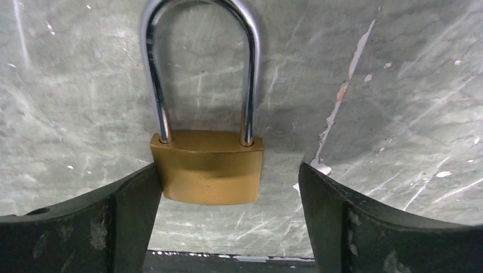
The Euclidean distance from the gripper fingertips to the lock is 0.026 m.
